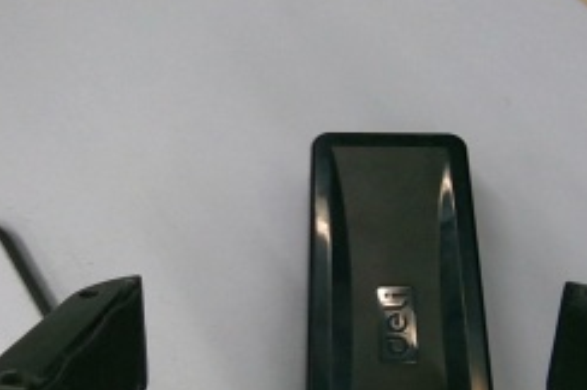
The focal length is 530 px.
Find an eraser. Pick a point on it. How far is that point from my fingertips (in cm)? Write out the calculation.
Where the fingertips would meet: pixel (336, 297), depth ≈ 11.2 cm
Eraser: pixel (395, 364), depth ≈ 13.7 cm
Ahead = object depth - fingertip depth = 13.7 - 11.2 = 2.5 cm
Right of the fingertips ≈ 1.8 cm
Down from the fingertips ≈ 1.9 cm
Total distance = √(ahead² + right² + down²) = √(2.5² + 1.8² + 1.9²) = 3.6 cm
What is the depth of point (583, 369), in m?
0.09
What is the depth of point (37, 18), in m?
0.23
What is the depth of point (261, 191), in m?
0.19
